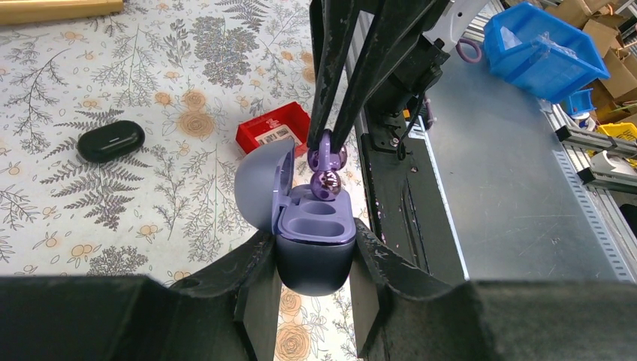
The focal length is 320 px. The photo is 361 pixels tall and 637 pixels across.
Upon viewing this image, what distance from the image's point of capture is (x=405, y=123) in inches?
21.58

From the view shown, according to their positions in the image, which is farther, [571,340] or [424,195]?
[424,195]

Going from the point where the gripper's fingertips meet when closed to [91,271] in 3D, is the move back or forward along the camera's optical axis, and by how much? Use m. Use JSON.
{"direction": "forward", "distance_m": 0.154}

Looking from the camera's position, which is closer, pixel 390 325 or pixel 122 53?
pixel 390 325

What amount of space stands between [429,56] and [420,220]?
22.6cm

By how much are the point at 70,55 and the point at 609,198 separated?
0.992m

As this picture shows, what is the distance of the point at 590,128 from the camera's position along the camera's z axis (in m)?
2.415

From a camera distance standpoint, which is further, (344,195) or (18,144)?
(18,144)

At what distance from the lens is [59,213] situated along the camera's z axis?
31.8 centimetres

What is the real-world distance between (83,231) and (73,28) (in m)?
0.294

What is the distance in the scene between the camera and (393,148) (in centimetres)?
51.2

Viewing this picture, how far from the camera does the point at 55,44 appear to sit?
406mm

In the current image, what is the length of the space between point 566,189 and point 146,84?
76.6cm

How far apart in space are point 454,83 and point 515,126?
162mm

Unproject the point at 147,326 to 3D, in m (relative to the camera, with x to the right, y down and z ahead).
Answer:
(-0.021, 0.017, 0.038)

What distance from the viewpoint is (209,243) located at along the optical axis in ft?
1.161

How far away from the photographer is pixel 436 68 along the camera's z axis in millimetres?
438

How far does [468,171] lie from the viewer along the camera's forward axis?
1.831 ft

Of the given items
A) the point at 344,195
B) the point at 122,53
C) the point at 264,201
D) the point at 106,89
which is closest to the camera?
the point at 264,201

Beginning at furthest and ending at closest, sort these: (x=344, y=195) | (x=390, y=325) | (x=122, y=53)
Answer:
(x=122, y=53) > (x=344, y=195) > (x=390, y=325)

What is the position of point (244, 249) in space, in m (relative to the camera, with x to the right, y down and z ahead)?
(-0.024, 0.020, 0.101)

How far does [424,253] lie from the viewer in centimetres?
44.3

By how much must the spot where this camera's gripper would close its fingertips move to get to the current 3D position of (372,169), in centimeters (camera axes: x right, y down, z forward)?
(8.2, -4.0, 33.7)

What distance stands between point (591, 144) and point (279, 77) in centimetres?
73.0

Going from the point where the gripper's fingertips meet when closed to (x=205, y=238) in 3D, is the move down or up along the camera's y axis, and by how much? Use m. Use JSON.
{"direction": "down", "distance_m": 0.042}

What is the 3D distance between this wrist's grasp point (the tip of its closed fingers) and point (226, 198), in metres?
0.261

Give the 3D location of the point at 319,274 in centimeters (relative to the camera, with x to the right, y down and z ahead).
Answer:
(0.0, 2.9, 10.4)
